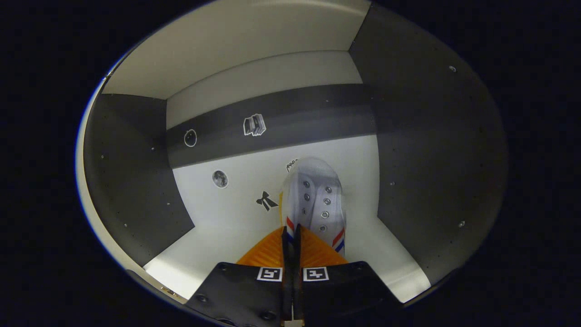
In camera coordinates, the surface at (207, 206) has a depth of 282 millimeters.
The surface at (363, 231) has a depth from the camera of 233 millimeters.
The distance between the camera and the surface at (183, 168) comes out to 270 millimeters.
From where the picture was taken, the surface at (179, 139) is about 258 millimeters away.
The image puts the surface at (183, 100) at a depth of 242 millimeters.
